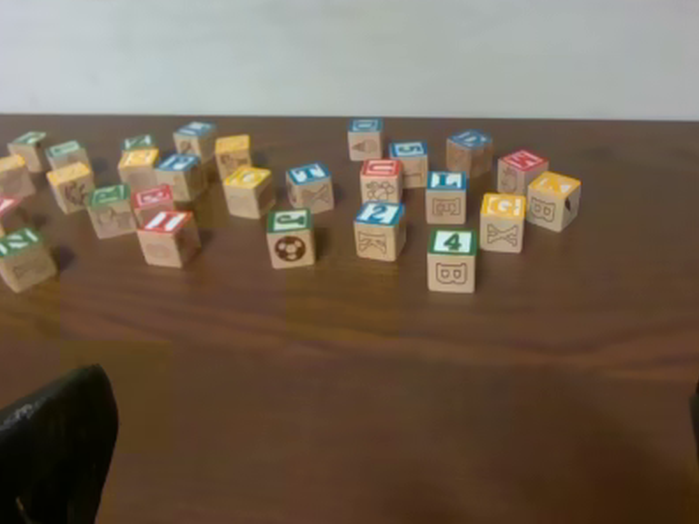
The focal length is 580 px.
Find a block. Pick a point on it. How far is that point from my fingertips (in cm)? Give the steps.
Where the fingertips would meet: at (391, 414), depth ≈ 9.5 cm
Block: at (553, 189), depth ≈ 42.0 cm
Forward = object depth - fingertip depth = 42.0 - 9.5 = 32.5 cm
Right of the fingertips ≈ 11.8 cm
Down from the fingertips ≈ -4.5 cm
Total distance = sqrt(forward^2 + right^2 + down^2) = sqrt(32.5^2 + 11.8^2 + (-4.5)^2) = 34.9 cm
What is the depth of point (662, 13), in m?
0.541
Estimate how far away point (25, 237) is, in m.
0.400
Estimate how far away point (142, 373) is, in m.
0.327
